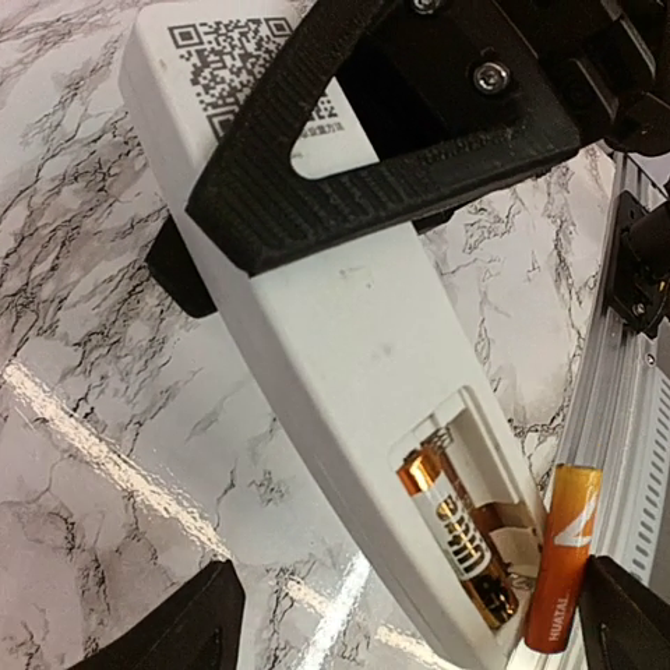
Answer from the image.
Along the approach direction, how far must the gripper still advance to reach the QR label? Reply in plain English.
Estimated 1.6 centimeters.
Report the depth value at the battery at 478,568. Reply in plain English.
I'd estimate 8.2 centimeters.
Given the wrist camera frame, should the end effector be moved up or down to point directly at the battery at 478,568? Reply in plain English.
Up from the camera's view.
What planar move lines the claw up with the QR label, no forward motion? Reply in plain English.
Roughly 3.1 centimeters to the left and 10.4 centimeters up.
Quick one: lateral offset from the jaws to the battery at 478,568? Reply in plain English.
Best guess: 1.3 centimeters to the right.
